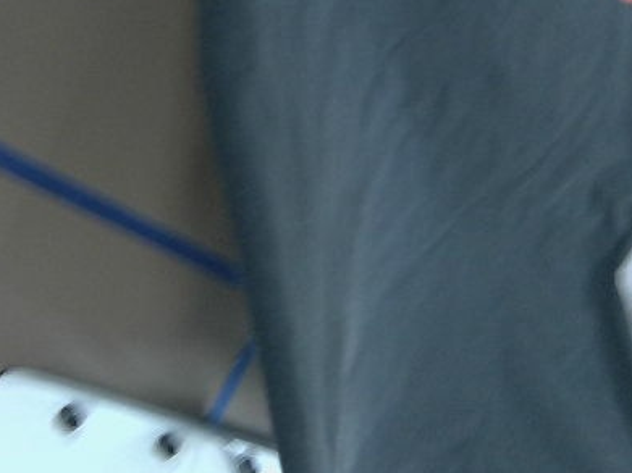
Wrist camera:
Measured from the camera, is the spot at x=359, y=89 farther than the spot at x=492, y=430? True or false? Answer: False.
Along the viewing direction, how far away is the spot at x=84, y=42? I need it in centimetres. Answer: Its depth is about 31.4 cm.
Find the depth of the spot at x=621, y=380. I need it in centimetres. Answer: Close to 57.2 cm.
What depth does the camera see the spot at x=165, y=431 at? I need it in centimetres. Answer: Somewhere near 38.1 cm.
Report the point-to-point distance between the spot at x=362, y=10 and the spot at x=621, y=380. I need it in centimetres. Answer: Around 34.8 cm, point to point.
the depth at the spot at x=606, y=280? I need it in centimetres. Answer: Approximately 56.9 cm.
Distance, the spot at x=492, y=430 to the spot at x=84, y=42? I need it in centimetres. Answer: Just about 35.5 cm.
